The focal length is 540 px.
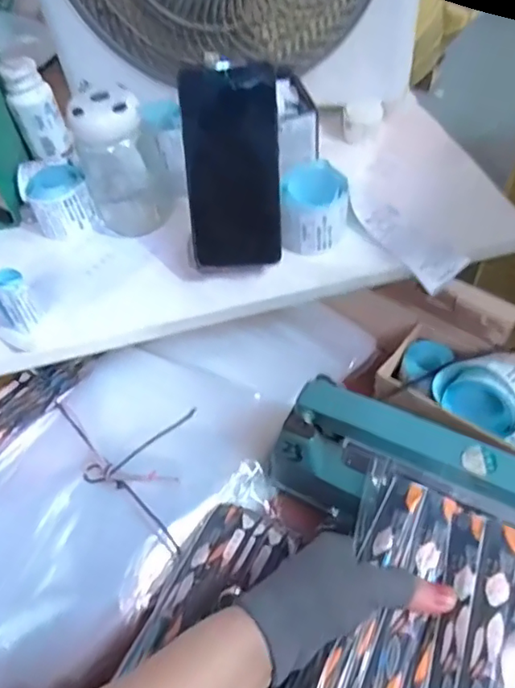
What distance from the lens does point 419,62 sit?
159.1 centimetres

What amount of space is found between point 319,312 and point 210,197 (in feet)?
0.524

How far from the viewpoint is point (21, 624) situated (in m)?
0.437

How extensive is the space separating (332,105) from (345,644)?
20.94 inches

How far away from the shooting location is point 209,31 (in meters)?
0.550

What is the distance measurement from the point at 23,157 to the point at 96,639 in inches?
19.51

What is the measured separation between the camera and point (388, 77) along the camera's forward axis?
1.954 ft

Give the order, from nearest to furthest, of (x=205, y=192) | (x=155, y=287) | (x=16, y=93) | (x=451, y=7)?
(x=205, y=192) → (x=155, y=287) → (x=16, y=93) → (x=451, y=7)

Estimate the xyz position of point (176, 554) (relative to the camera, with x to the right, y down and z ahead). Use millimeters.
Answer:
(-68, 177, 457)

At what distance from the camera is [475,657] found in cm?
31.9

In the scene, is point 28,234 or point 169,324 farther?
point 28,234

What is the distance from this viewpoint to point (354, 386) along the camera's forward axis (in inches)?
22.43

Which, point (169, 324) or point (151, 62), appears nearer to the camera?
point (169, 324)

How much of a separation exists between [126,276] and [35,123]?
224mm

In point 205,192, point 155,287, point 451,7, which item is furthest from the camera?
point 451,7

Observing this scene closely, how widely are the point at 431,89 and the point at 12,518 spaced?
182.7 cm

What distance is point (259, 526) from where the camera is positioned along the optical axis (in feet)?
1.463

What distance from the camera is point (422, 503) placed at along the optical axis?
15.28 inches

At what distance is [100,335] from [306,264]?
199 millimetres

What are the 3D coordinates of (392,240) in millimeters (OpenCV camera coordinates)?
(128, -98, 515)

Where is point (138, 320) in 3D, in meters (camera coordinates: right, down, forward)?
(-0.108, -0.022, 0.493)

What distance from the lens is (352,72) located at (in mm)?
587
